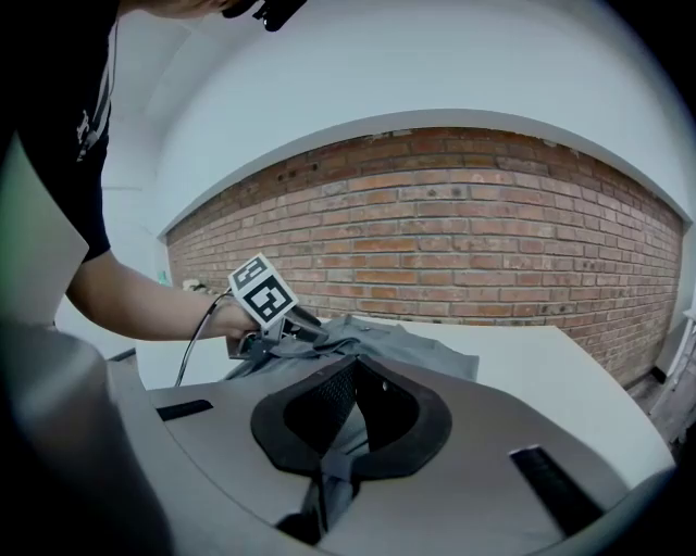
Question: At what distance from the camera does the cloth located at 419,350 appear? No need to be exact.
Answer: It's roughly 359 millimeters from the lens.

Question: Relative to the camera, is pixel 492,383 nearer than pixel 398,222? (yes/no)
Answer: yes

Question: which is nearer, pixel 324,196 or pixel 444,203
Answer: pixel 444,203

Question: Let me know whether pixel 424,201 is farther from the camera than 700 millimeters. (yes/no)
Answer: no

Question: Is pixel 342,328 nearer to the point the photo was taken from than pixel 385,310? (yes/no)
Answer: yes

